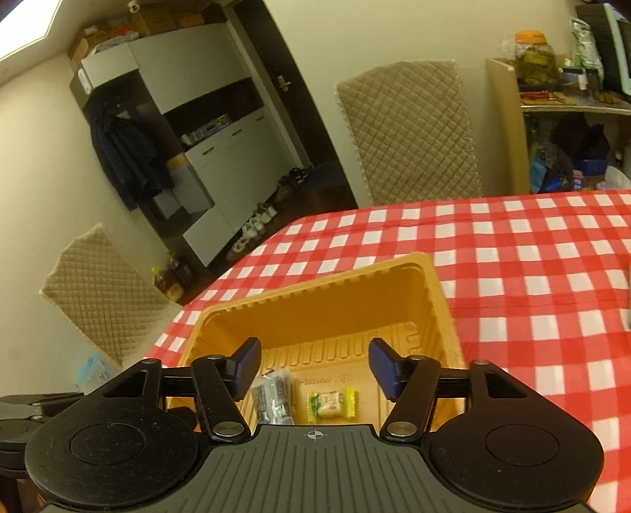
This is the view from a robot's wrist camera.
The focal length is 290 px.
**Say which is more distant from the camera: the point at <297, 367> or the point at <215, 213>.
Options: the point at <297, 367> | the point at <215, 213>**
the point at <215, 213>

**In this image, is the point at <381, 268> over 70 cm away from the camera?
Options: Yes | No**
No

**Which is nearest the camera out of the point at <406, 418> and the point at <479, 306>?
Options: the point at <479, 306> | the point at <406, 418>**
the point at <406, 418>

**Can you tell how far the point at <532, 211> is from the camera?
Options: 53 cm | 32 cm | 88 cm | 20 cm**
32 cm

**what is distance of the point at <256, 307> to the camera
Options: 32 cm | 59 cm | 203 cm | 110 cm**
32 cm

